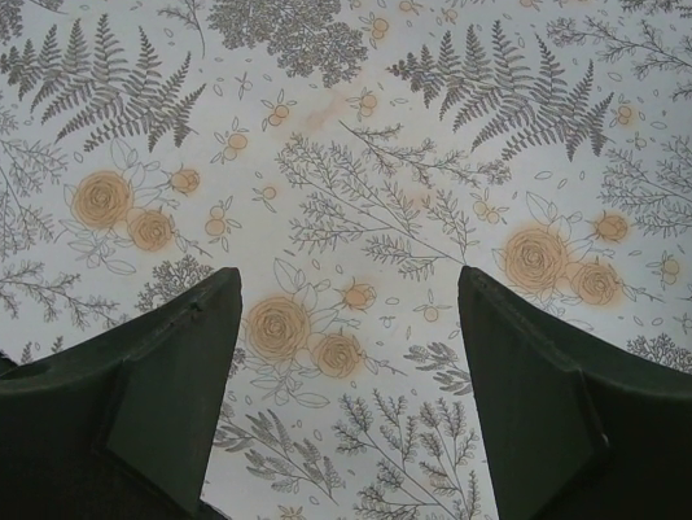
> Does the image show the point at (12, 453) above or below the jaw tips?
below
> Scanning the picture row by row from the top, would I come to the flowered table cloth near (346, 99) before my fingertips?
yes
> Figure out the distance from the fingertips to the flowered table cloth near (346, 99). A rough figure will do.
23 cm
